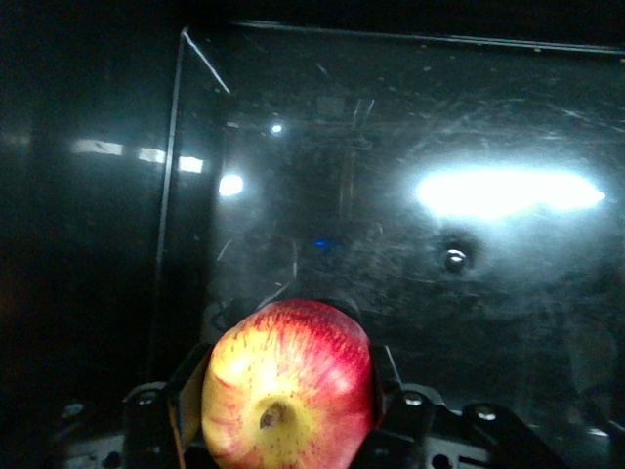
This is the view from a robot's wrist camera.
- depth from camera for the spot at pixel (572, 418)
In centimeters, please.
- 17.9 cm, roughly.
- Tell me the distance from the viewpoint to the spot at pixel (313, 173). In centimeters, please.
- 18.8 cm or so.
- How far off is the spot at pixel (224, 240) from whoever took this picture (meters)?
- Close to 0.190 m.
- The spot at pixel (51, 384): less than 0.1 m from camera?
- no
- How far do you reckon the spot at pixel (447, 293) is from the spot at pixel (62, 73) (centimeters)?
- Best guess: 17.8 cm.
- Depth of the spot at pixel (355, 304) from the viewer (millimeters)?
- The spot at pixel (355, 304) sits about 186 mm away.
